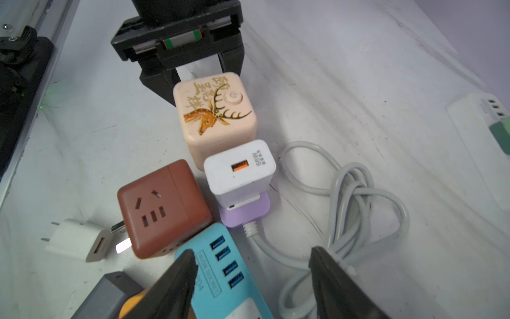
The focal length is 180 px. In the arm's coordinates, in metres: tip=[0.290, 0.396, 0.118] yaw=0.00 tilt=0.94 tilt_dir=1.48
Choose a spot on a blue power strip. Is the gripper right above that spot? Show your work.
Blue power strip: pixel (220, 265)
Where the gripper would land: (243, 258)
Gap right in the image ≈ -0.019 m
Gap up in the image ≈ -0.006 m
Image right, in the arm's axes = (cos(yaw), sin(yaw)) = (cos(0.00), sin(0.00)) = (1.000, 0.000)
Image up, in the arm's axes = (-sin(yaw), cos(yaw)) = (0.000, 1.000)
Move = gap right × image right + gap up × image up = -0.019 × (1.000, 0.000) + (-0.006) × (0.000, 1.000) = (-0.019, -0.006) m
Goal = tip + move = (0.290, 0.396) + (-0.019, -0.006) = (0.271, 0.390) m
Distance to move = √((-0.019)² + (-0.006)²) = 0.01992 m
Lined up (within 0.02 m)? 0.01992 < 0.02, so yes
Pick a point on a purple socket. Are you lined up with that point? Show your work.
Purple socket: pixel (249, 211)
Where the gripper would land: (243, 258)
Gap right in the image ≈ 0.004 m
Gap up in the image ≈ 0.036 m
Image right, in the arm's axes = (cos(yaw), sin(yaw)) = (cos(0.00), sin(0.00)) = (1.000, 0.000)
Image up, in the arm's axes = (-sin(yaw), cos(yaw)) = (0.000, 1.000)
Move = gap right × image right + gap up × image up = 0.004 × (1.000, 0.000) + 0.036 × (0.000, 1.000) = (0.004, 0.036) m
Goal = tip + move = (0.290, 0.396) + (0.004, 0.036) = (0.294, 0.432) m
Distance to move = √(0.004² + 0.036²) = 0.036 m
Lined up (within 0.02 m)? 0.036 ≥ 0.02, so no
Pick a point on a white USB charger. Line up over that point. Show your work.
White USB charger: pixel (240, 168)
Where the gripper would land: (243, 258)
Gap right in the image ≈ -0.008 m
Gap up in the image ≈ 0.056 m
Image right, in the arm's axes = (cos(yaw), sin(yaw)) = (cos(0.00), sin(0.00)) = (1.000, 0.000)
Image up, in the arm's axes = (-sin(yaw), cos(yaw)) = (0.000, 1.000)
Move = gap right × image right + gap up × image up = -0.008 × (1.000, 0.000) + 0.056 × (0.000, 1.000) = (-0.008, 0.056) m
Goal = tip + move = (0.290, 0.396) + (-0.008, 0.056) = (0.282, 0.452) m
Distance to move = √((-0.008)² + 0.056²) = 0.057 m
Lined up before moving (within 0.02 m)? 0.057 ≥ 0.02, so no
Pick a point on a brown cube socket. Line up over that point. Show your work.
Brown cube socket: pixel (162, 207)
Where the gripper would land: (243, 258)
Gap right in the image ≈ -0.066 m
Gap up in the image ≈ 0.032 m
Image right, in the arm's axes = (cos(yaw), sin(yaw)) = (cos(0.00), sin(0.00)) = (1.000, 0.000)
Image up, in the arm's axes = (-sin(yaw), cos(yaw)) = (0.000, 1.000)
Move = gap right × image right + gap up × image up = -0.066 × (1.000, 0.000) + 0.032 × (0.000, 1.000) = (-0.066, 0.032) m
Goal = tip + move = (0.290, 0.396) + (-0.066, 0.032) = (0.224, 0.428) m
Distance to move = √((-0.066)² + 0.032²) = 0.073 m
Lined up before moving (within 0.02 m)? 0.073 ≥ 0.02, so no
